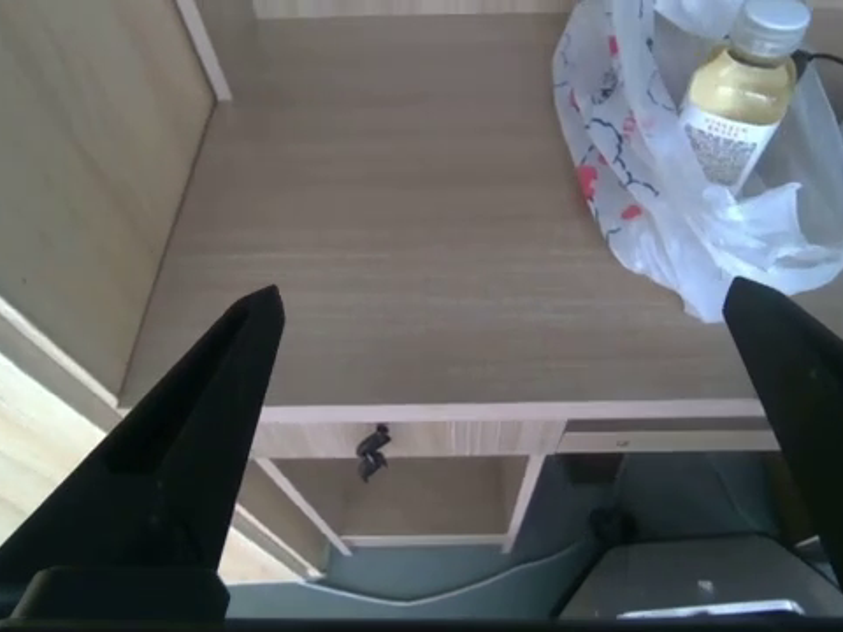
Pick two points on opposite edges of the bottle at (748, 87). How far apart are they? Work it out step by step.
True size ≈ 5.7 cm
Edges: (704, 63), (786, 108)
Apparent size = √((786 - 704)² + (108 - 63)²) = 94 px
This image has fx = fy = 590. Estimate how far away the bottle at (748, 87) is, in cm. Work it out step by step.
Depth = focal length · true size / apparent size = 590 · 5.7 / 94 = 35.8 cm
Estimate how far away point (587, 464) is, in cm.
108.2
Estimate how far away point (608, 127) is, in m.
0.44
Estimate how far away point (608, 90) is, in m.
0.46
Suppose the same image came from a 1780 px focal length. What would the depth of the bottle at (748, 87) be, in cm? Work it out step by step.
Depth = focal length · true size / apparent size = 1780 · 5.7 / 94 = 107.9 cm
